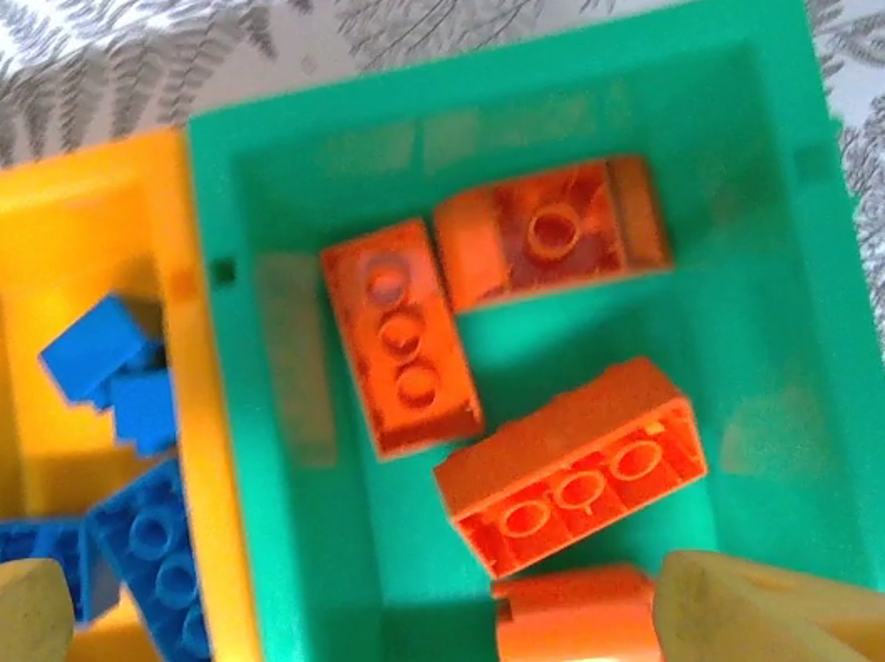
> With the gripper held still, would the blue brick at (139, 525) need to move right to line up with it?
yes
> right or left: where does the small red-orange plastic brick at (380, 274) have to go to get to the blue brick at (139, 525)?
left
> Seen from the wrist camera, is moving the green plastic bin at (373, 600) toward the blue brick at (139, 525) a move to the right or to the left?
left
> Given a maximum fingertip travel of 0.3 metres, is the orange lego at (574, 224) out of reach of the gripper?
no
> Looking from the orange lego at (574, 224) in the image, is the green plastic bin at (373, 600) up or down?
down
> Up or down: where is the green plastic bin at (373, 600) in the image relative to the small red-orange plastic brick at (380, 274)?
down
